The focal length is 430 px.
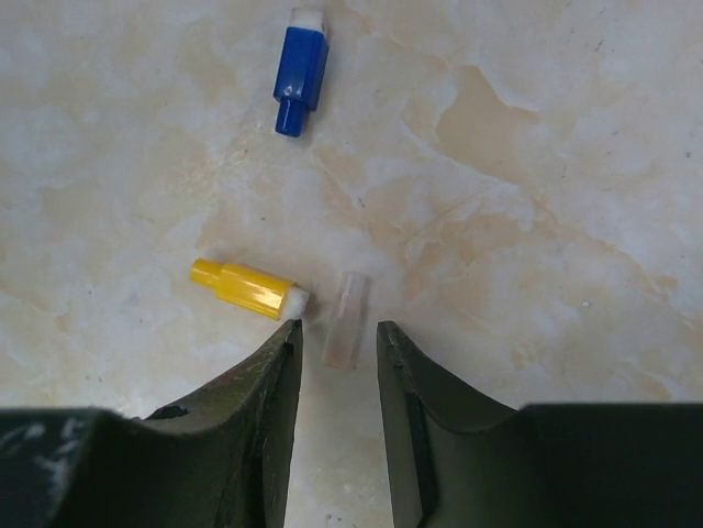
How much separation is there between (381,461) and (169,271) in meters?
0.105

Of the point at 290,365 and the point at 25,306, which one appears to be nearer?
the point at 290,365

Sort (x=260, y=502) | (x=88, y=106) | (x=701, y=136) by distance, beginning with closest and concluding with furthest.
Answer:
1. (x=260, y=502)
2. (x=701, y=136)
3. (x=88, y=106)

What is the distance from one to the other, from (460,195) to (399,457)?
89mm

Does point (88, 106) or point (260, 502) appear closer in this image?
point (260, 502)

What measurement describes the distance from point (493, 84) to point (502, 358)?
93mm

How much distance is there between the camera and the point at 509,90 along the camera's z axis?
0.142 metres

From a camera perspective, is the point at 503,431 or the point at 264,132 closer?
the point at 503,431

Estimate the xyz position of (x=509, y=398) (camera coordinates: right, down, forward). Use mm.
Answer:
(55, 45, 148)

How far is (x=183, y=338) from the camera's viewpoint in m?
0.162

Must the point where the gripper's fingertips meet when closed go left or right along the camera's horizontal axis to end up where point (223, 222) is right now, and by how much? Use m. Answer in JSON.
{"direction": "left", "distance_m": 0.043}

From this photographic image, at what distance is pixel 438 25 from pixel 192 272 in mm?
118

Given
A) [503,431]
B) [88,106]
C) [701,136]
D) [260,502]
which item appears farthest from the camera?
[88,106]

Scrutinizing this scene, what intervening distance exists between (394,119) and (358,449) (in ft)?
0.387

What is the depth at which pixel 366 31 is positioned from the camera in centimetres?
14.7

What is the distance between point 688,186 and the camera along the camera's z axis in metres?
0.137

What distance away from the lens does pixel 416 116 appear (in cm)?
14.6

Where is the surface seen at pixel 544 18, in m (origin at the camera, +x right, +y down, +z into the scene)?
(0.063, -0.082, 0.139)

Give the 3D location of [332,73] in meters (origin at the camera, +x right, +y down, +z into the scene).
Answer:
(-0.007, -0.067, 0.149)

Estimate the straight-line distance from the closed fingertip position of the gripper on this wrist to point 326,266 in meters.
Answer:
0.022

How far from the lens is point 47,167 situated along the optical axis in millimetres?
165

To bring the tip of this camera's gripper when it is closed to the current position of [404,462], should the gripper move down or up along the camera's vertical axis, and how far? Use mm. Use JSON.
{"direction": "down", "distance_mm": 17}

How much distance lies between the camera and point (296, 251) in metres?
0.154

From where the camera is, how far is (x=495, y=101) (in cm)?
14.3

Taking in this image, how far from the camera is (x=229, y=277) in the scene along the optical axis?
0.485 feet

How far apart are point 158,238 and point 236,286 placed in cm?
4.0

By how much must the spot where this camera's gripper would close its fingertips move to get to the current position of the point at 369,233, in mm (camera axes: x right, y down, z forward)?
(10, -32, 2)
